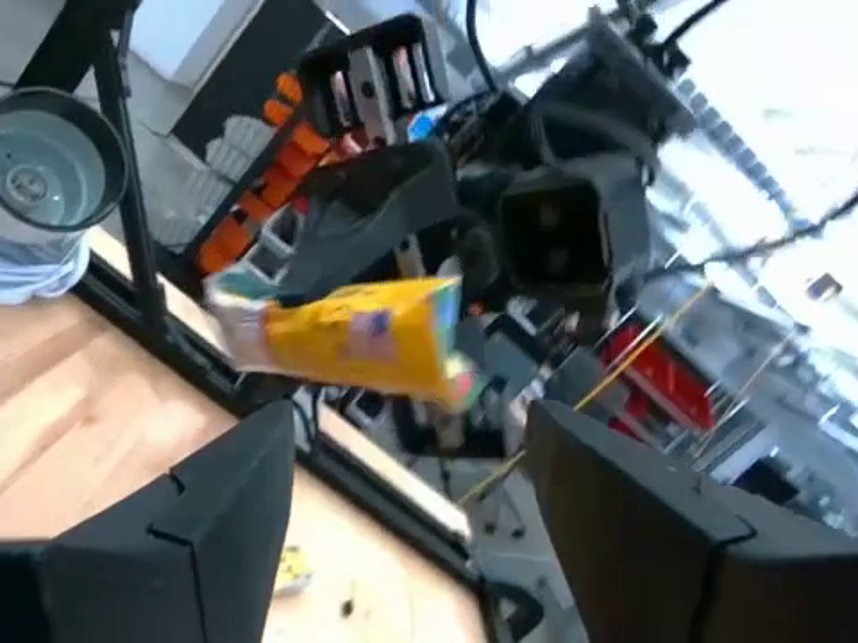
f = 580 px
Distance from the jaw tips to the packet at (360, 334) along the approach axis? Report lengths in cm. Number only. 5.2
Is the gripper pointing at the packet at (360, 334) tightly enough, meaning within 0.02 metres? yes
